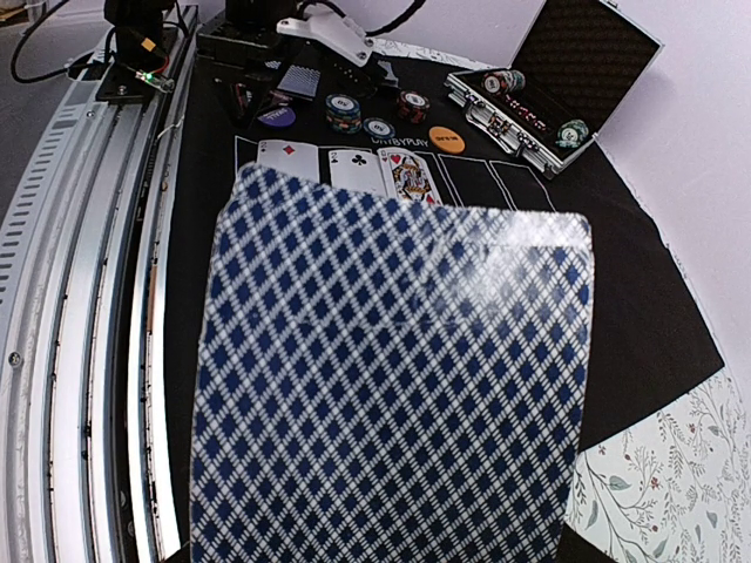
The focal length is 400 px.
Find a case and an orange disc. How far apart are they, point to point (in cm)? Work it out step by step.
Case: at (582, 55), depth ≈ 52.4 cm
Orange disc: at (444, 137), depth ≈ 47.3 cm
Gap in the image plane ≈ 31.5 cm
Depth gap = 52.4 - 47.3 = 5.1 cm
Distance = √(gap in the image plane² + depth gap²) = √(31.5² + 5.1²) = 31.9 cm
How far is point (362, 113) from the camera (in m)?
0.452
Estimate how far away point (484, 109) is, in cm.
49.9
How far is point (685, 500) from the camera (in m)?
0.294
